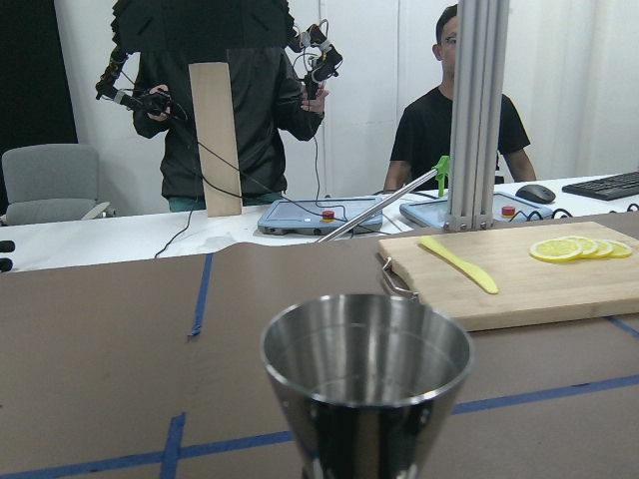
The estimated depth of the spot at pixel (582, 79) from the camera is two hundred forty-three centimetres.
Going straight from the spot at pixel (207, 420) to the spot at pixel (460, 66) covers fifty-five centimetres.
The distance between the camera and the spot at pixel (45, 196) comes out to two hundred thirteen centimetres.
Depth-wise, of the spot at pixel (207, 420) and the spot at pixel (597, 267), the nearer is the spot at pixel (207, 420).
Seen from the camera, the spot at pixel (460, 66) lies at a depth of sixty-four centimetres.
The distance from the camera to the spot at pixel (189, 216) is one hundred thirty centimetres.
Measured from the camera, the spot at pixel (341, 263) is sixty-two centimetres away.
